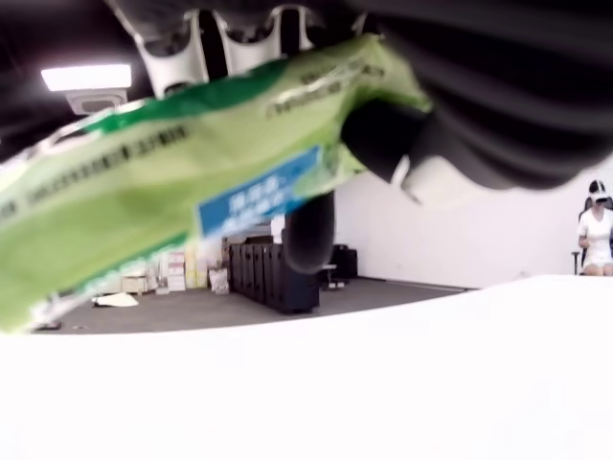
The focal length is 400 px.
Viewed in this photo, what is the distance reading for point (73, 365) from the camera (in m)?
0.351

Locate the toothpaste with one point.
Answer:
(181, 163)

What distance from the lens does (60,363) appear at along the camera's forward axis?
0.349 meters

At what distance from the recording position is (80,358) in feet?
1.228

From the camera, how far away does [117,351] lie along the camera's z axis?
0.421 meters
